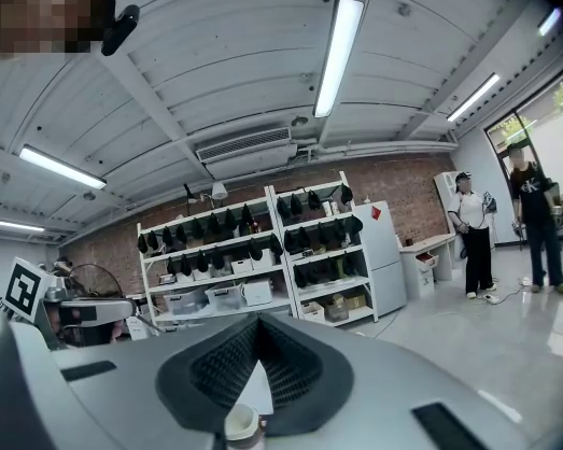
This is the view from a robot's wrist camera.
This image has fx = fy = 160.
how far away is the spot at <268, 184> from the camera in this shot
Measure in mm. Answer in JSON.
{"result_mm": 3026}
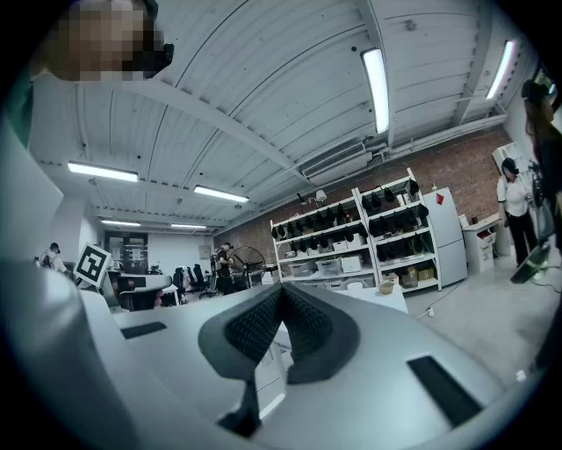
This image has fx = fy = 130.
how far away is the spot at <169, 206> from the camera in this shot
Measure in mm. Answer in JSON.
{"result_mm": 3538}
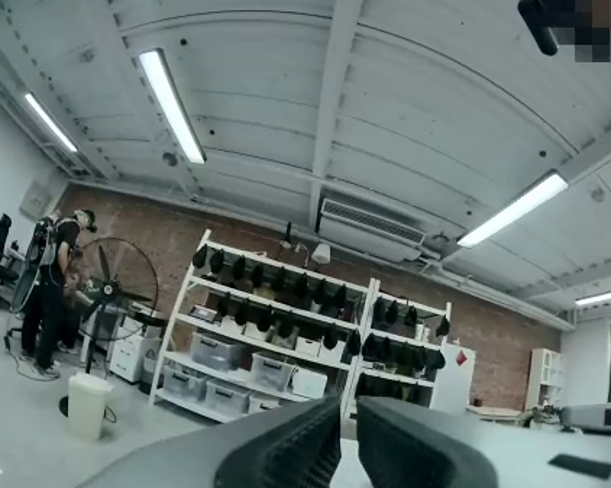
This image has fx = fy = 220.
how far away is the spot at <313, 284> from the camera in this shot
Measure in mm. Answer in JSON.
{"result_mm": 2596}
